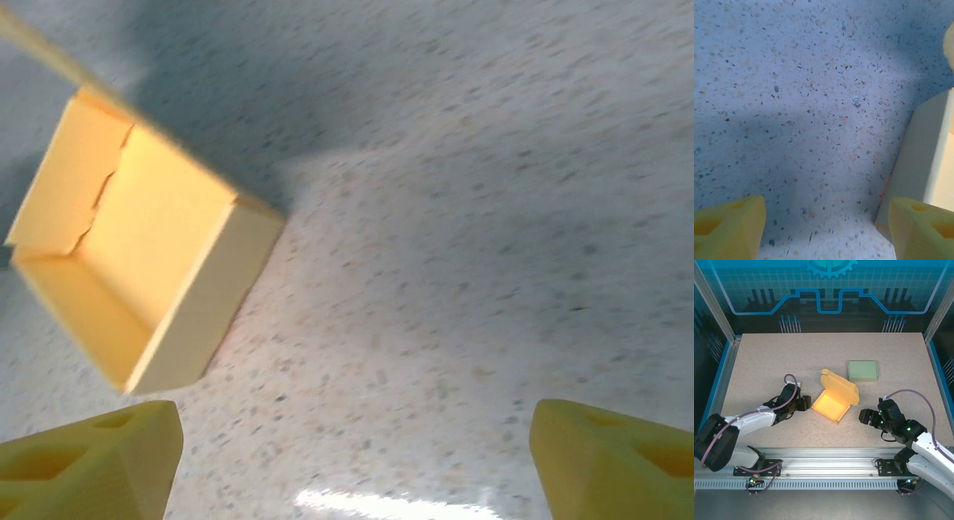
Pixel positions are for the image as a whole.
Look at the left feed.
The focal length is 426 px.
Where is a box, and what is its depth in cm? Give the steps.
Location: (141, 266)
Endpoints: (29, 286), (148, 128)
Size in pixels = √((148 - 29)² + (286 - 128)²) = 198 px
Physical size ≈ 11.7 cm
Distance = focal length × physical size / size in pixels = 426 × 11.7 / 198 = 25.2 cm
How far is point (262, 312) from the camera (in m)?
0.215
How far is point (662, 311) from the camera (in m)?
0.140
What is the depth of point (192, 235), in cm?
24.2
